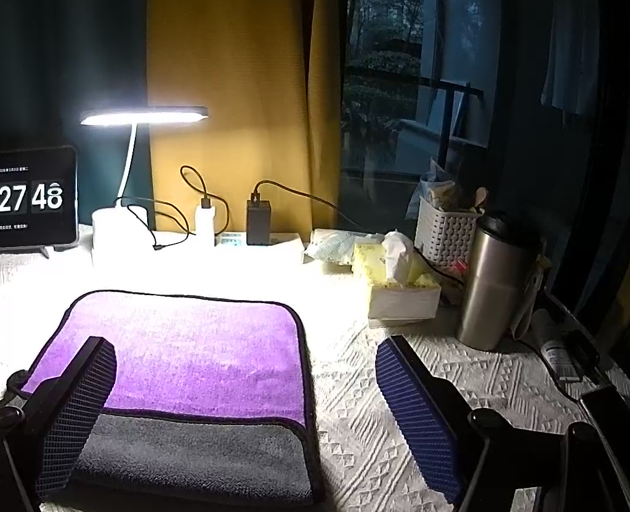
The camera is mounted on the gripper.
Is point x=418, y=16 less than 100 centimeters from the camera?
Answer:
No
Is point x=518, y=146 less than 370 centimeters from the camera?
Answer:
Yes
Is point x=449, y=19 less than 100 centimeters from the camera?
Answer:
No
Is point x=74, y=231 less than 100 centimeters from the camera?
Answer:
Yes
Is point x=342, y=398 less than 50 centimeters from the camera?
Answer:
Yes
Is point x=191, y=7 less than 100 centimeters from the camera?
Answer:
Yes
